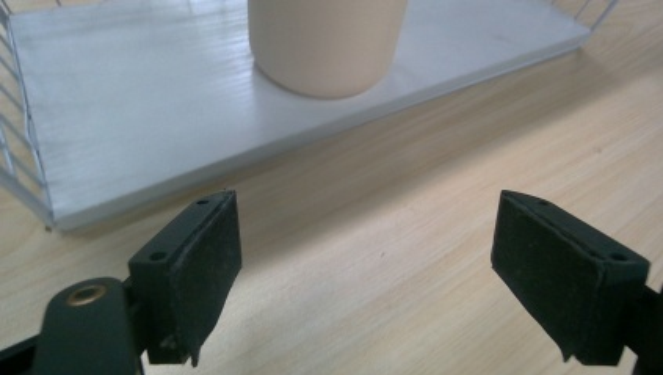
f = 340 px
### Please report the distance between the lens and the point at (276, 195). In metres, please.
about 0.170 metres

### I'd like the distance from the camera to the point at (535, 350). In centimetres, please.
about 14.4 centimetres

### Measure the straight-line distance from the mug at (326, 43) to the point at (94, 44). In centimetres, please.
about 13.7 centimetres

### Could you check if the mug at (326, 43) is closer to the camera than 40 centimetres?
yes

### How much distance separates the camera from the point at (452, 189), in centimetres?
about 18.8 centimetres

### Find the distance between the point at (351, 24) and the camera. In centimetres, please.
about 15.7 centimetres

